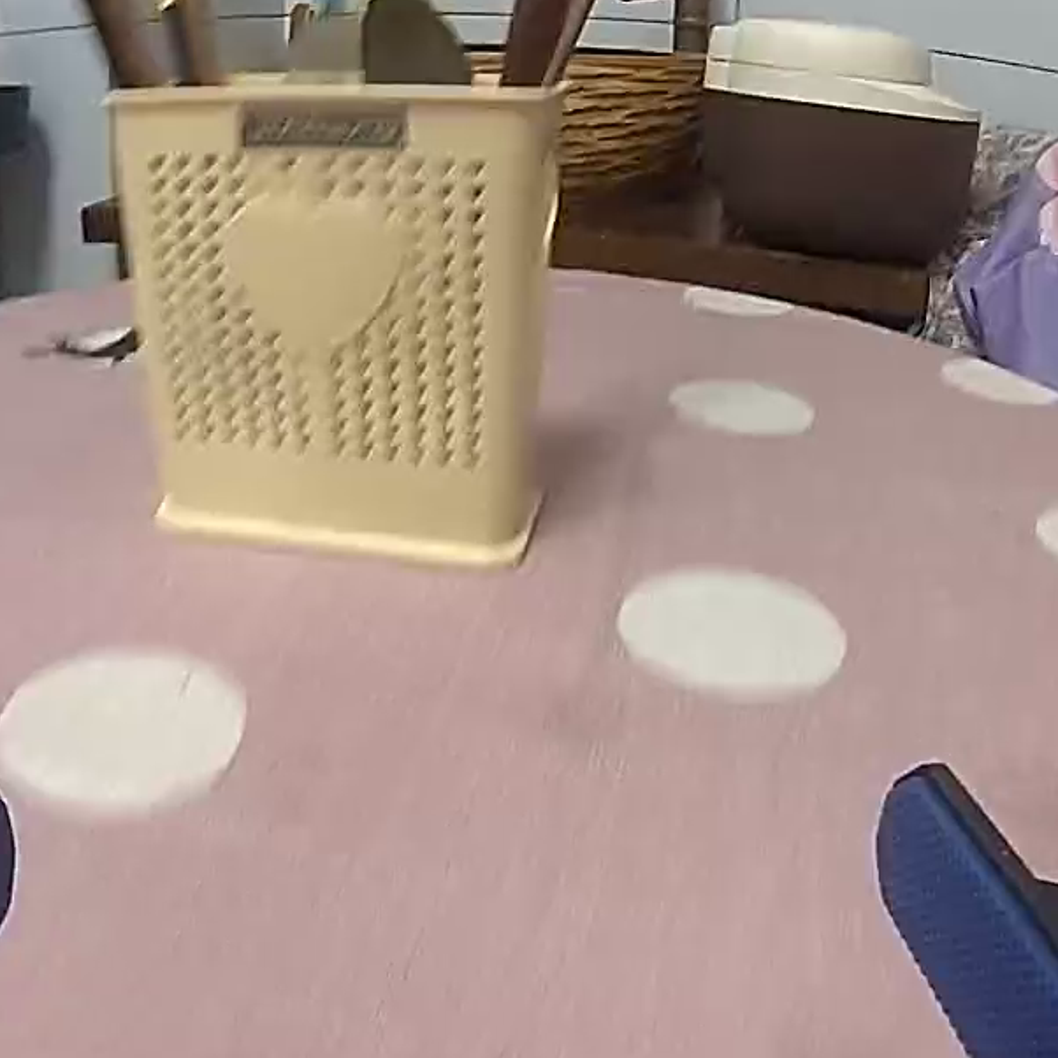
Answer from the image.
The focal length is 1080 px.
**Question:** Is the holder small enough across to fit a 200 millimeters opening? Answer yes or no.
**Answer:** yes

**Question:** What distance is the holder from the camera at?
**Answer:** about 334 millimeters

